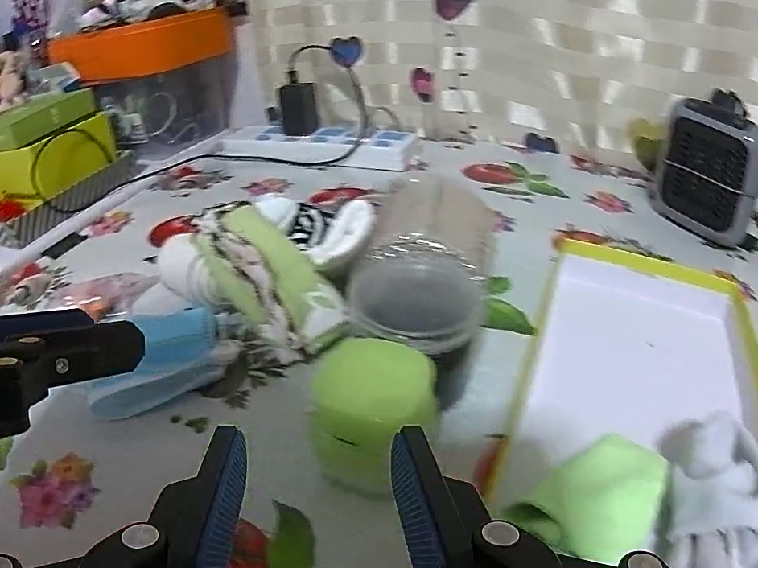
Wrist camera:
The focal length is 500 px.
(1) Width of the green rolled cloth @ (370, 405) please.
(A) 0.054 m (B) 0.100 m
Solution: (A)
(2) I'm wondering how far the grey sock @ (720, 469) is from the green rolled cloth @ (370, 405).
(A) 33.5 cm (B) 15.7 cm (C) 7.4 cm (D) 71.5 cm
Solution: (B)
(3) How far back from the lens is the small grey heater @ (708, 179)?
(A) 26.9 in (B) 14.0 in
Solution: (B)
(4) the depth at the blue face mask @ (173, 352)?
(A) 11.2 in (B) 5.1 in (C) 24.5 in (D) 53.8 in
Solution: (A)
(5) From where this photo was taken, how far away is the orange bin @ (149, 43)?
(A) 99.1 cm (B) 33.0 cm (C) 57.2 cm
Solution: (C)
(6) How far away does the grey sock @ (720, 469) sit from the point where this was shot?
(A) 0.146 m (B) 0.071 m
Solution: (A)
